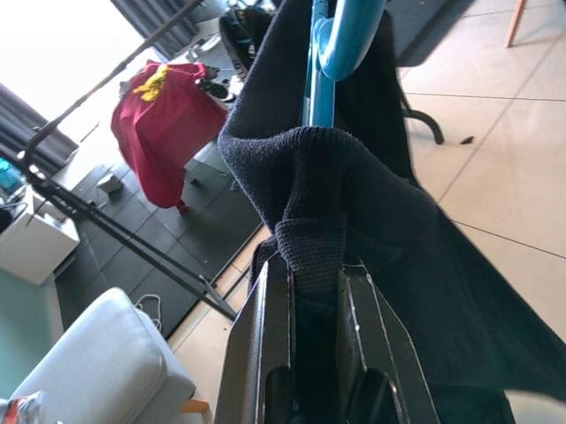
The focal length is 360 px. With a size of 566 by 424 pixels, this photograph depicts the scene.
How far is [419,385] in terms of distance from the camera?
6.2 cm

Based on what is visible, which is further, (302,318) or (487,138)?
(487,138)

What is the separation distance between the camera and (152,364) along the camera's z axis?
0.948m

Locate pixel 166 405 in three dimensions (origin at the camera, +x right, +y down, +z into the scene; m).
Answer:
(-0.332, 0.545, 0.995)

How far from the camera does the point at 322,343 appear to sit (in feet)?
0.266

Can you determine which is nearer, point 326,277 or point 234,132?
point 326,277

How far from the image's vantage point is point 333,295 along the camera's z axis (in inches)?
3.23

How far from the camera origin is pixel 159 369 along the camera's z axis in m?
0.950

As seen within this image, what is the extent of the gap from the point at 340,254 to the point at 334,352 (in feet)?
0.071

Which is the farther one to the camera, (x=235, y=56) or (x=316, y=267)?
(x=235, y=56)

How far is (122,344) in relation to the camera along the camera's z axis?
102.0cm

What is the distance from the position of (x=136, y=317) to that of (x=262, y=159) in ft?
3.894

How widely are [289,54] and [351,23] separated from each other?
2.45 inches

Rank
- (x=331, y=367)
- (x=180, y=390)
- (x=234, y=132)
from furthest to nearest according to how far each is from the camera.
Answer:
(x=180, y=390) → (x=234, y=132) → (x=331, y=367)

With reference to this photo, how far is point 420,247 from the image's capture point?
12.0 centimetres

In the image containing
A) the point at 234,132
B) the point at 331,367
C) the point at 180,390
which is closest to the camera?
the point at 331,367

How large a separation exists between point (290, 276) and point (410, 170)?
0.086m

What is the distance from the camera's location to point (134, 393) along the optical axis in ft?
3.018

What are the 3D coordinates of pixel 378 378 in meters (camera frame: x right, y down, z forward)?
(0.016, 0.030, 0.063)

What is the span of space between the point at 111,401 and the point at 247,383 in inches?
41.69

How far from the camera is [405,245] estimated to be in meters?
0.116

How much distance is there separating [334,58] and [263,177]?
1.37 inches

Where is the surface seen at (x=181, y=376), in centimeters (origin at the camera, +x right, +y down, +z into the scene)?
(-29.8, 47.7, 102.4)
